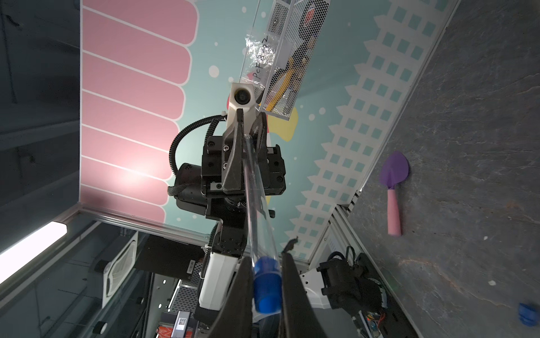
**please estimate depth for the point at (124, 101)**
23.3in

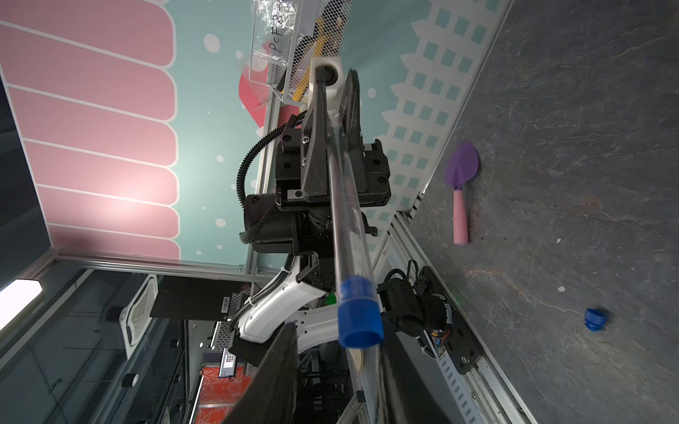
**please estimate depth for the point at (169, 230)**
28.2in

